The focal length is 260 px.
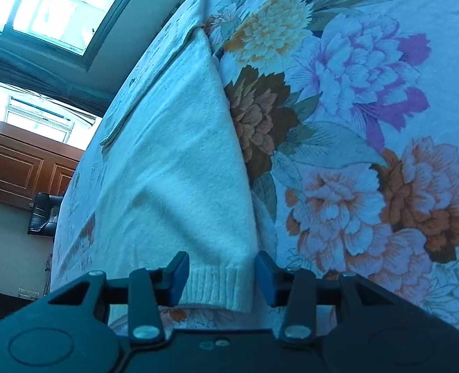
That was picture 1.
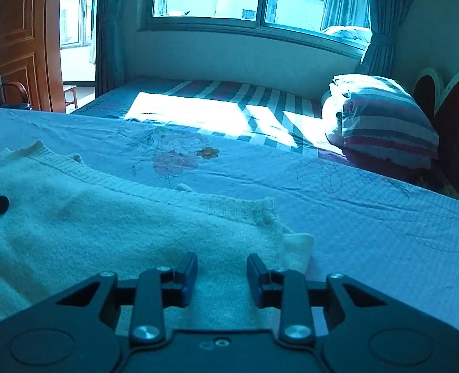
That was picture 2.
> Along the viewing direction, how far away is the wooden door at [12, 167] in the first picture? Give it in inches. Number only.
76.8
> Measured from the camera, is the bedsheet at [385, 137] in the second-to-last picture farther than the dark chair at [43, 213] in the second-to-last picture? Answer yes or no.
No
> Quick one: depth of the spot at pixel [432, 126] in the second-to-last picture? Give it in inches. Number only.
4.1
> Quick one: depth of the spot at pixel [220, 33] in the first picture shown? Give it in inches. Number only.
12.1
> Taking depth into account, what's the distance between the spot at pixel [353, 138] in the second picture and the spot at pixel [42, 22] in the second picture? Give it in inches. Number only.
106.6
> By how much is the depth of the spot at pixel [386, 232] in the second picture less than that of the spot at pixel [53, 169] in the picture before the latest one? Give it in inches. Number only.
81.6
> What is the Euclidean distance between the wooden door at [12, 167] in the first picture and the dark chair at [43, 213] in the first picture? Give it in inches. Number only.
27.9
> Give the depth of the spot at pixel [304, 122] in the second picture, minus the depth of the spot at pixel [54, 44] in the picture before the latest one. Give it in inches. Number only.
-15.4
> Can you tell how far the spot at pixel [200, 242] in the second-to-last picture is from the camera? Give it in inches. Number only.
7.9
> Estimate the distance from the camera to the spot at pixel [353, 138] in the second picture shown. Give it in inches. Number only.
37.7
